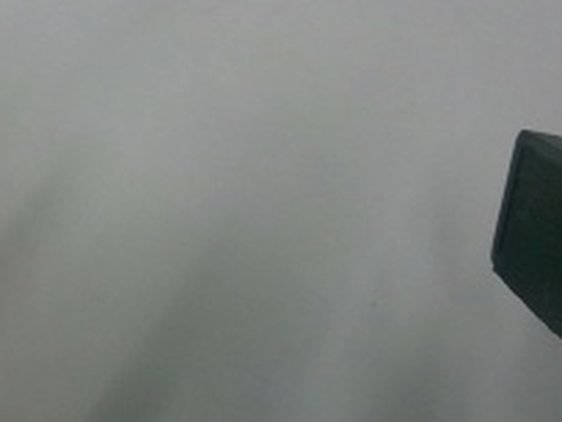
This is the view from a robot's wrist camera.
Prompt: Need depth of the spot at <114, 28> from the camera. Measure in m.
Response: 0.165

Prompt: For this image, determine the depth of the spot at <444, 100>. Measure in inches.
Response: 5.9

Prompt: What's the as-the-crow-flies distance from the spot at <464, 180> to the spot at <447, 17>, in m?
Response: 0.050

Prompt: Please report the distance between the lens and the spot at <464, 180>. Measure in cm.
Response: 14.0

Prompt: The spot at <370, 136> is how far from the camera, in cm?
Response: 14.6

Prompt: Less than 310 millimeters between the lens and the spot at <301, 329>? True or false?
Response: true

